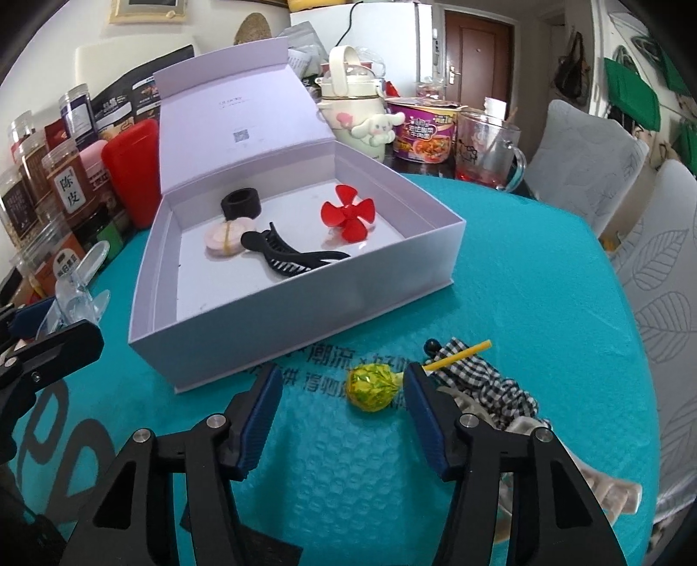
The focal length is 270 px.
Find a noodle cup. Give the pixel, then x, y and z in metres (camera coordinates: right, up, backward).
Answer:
[425,132], at (0.131, 0.261, -0.353)

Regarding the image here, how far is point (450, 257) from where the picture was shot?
0.177 meters

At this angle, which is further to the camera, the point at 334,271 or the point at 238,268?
the point at 238,268

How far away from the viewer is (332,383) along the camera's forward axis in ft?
0.501

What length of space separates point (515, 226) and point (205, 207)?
0.350 metres

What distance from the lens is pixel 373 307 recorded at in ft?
0.574

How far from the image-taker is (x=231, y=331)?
136mm

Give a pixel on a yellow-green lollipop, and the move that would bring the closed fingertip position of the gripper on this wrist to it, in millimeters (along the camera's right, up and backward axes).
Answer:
(373, 385), offset (14, -7, 3)

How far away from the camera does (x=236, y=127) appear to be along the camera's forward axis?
27.2cm

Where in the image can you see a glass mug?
[488, 151]

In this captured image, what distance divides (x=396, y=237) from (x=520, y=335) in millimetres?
136

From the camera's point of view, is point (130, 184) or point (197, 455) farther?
point (130, 184)

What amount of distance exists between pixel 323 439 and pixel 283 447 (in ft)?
0.074

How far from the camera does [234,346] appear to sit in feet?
0.473

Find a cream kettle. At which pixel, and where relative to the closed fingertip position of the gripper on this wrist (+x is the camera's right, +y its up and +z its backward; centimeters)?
[352, 104], offset (1.1, 28.2, -14.8)

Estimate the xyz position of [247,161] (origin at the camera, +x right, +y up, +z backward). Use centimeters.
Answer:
(-11.0, 15.7, -26.8)

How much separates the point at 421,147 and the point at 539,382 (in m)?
0.384

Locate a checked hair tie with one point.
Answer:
[482, 383]

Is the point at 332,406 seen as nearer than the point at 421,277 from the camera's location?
Yes

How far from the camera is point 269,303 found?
135 mm

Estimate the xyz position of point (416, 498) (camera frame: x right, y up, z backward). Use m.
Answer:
(0.037, -0.102, -0.104)

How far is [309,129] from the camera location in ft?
0.941
